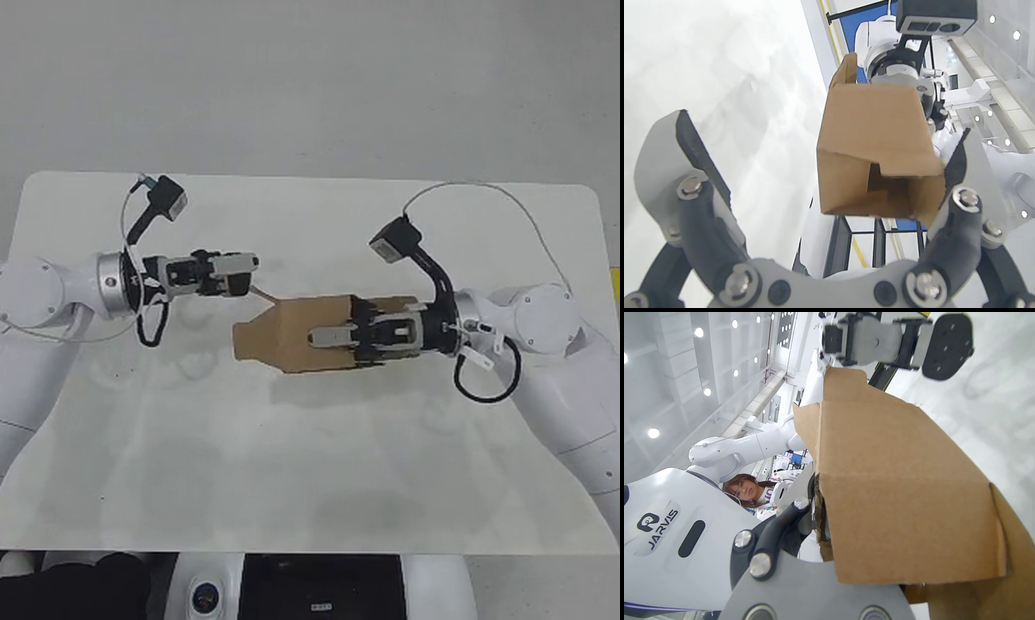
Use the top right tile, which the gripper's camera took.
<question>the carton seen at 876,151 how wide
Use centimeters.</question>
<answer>That'd be about 7.9 centimeters.</answer>
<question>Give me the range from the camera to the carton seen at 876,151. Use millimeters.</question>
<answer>The camera is 163 millimeters from the carton seen at 876,151.</answer>
